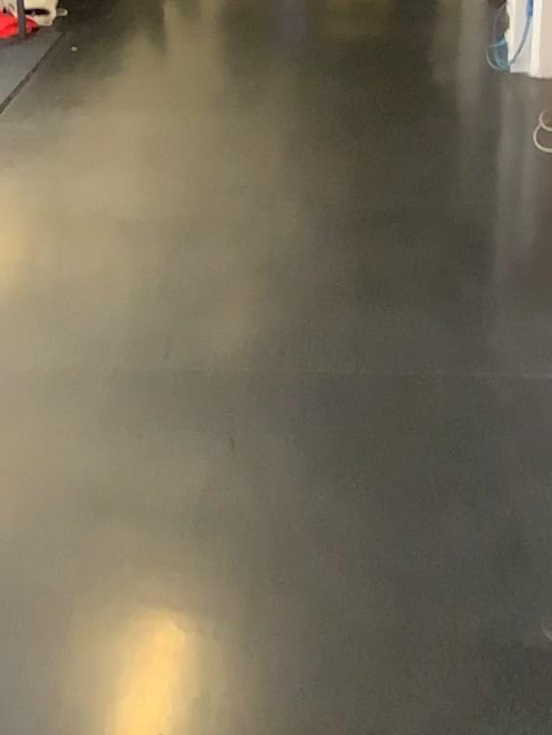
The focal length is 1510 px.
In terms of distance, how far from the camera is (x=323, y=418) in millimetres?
3286

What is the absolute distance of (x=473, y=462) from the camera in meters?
3.12

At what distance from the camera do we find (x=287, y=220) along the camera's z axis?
4357 mm

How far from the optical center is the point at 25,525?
9.54 ft

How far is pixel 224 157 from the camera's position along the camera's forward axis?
4.88 m

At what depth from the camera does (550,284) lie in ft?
12.9

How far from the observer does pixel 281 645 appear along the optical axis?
2570 millimetres

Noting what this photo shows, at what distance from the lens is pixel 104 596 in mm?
2696

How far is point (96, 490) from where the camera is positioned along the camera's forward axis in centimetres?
303
